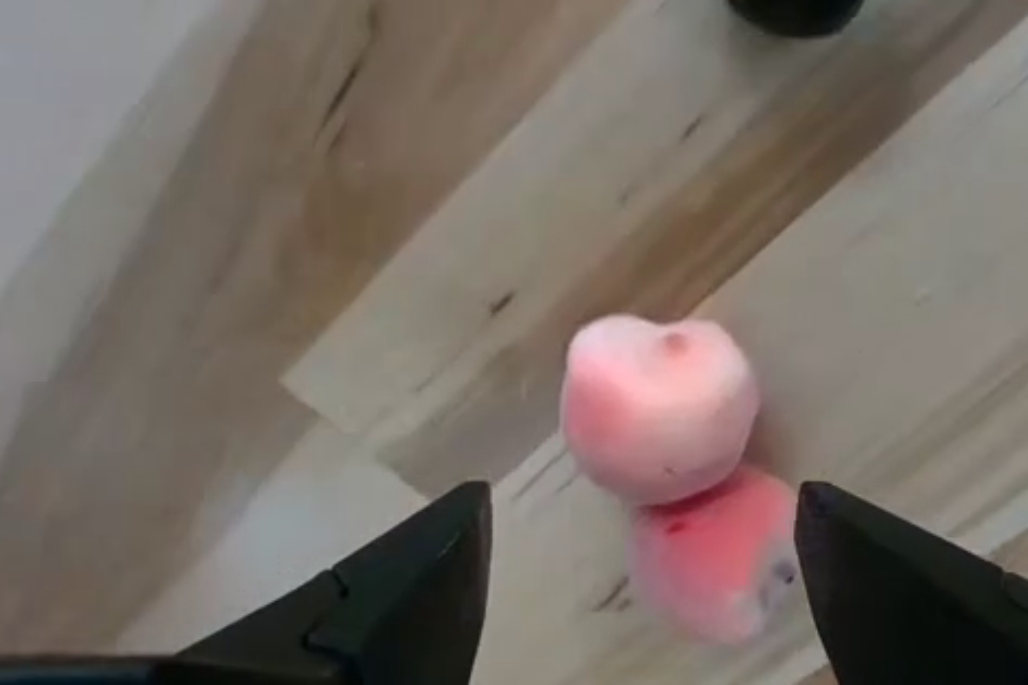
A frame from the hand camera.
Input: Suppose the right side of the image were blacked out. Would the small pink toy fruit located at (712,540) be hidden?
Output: yes
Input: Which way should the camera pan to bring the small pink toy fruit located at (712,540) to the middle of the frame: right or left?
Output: right
